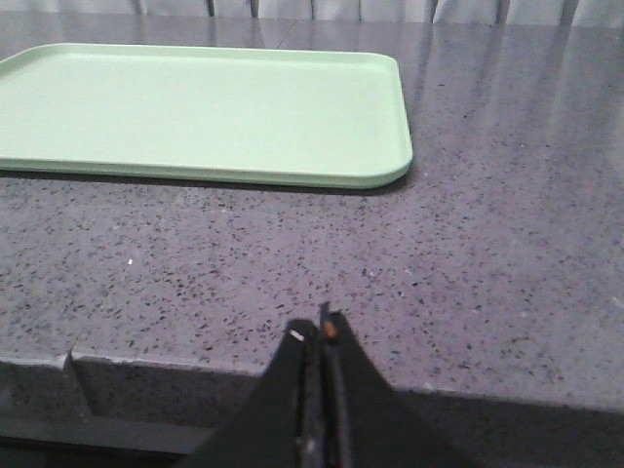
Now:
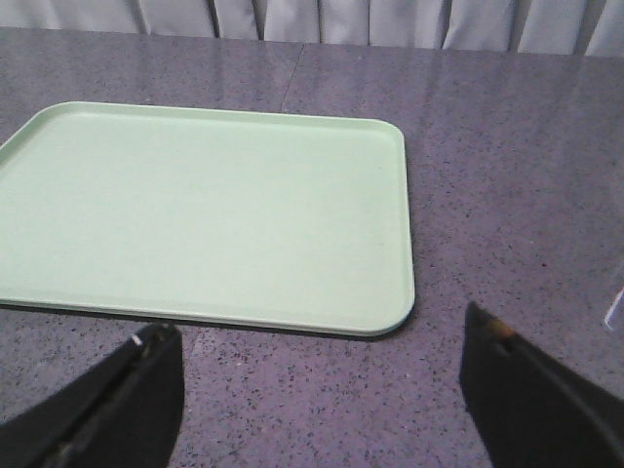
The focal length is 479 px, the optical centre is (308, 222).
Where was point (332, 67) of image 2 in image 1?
[325, 33]
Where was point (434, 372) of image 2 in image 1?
[436, 216]
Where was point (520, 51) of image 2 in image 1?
[508, 23]
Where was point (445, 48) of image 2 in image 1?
[435, 21]
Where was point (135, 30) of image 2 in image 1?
[132, 12]
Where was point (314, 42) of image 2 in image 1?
[307, 18]
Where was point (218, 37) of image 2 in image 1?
[213, 15]
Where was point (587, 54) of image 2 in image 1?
[574, 24]
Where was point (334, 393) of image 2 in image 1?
[328, 230]
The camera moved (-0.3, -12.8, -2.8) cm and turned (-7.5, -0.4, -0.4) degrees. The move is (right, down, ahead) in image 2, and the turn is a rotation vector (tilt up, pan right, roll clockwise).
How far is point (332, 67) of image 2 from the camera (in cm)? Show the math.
Match in image 1: (325, 33)
Lens distortion: small
With the camera's turn undone = (325, 33) rotated by (7.5, 0.4, 0.4) degrees = (331, -44)
Disparity in y = -44 - 67 = -111 px
Pixels from centre = -44 - 222 = -266 px
Depth = (focal length * move down - pixels from centre * move ahead) / disparity = (479 * (-12.8) - (-266) * (-2.8)) / (-111) = (-6131.2 - 744.8) / (-111) = -6876 / (-111) = 61.9 cm
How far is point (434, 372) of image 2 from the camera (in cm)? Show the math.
Match in image 1: (436, 216)
Lens distortion: small
With the camera's turn undone = (436, 216) rotated by (7.5, 0.4, 0.4) degrees = (441, 154)
Disparity in y = 154 - 372 = -218 px
Pixels from centre = 154 - 222 = -68 px
Depth = (focal length * move down - pixels from centre * move ahead) / disparity = (479 * (-12.8) - (-68) * (-2.8)) / (-218) = (-6131.2 - 190.4) / (-218) = -6321.6 / (-218) = 29.0 cm
